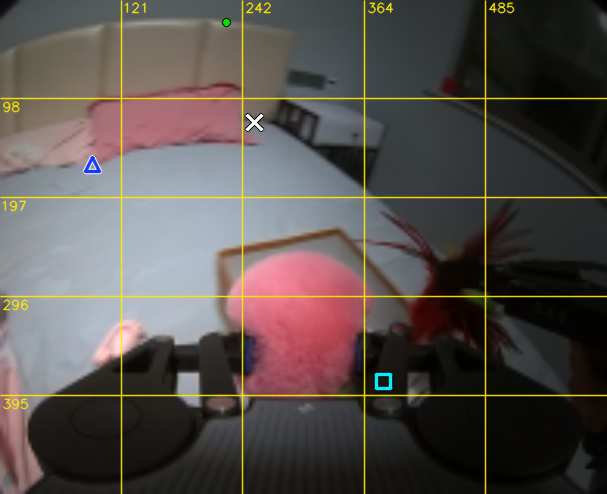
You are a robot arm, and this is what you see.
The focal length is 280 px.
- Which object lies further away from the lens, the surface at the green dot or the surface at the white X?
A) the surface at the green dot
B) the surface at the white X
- B
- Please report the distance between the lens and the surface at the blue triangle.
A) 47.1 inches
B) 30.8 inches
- B
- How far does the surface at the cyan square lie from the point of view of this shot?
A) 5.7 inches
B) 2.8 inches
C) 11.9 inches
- B
